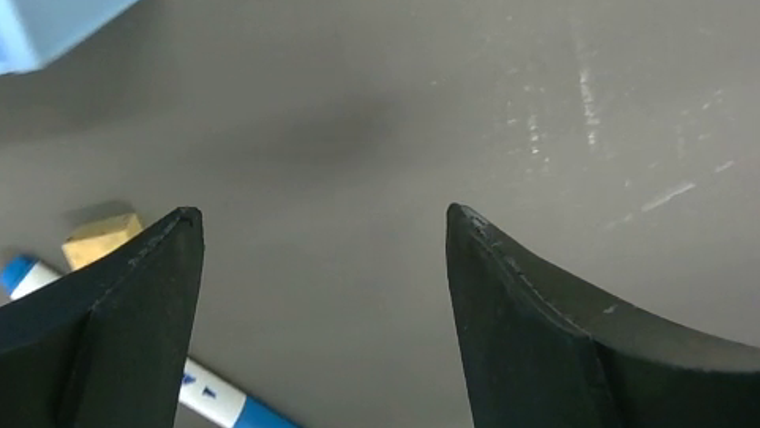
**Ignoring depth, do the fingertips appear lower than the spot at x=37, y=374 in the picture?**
No.

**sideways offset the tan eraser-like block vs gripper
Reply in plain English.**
About 0.067m to the left.

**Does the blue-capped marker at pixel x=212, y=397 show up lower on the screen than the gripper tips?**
Yes.

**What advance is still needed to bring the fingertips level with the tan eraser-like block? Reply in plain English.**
About 0.017m along the axis.

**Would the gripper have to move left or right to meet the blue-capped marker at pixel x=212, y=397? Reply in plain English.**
Left, judging by the image.

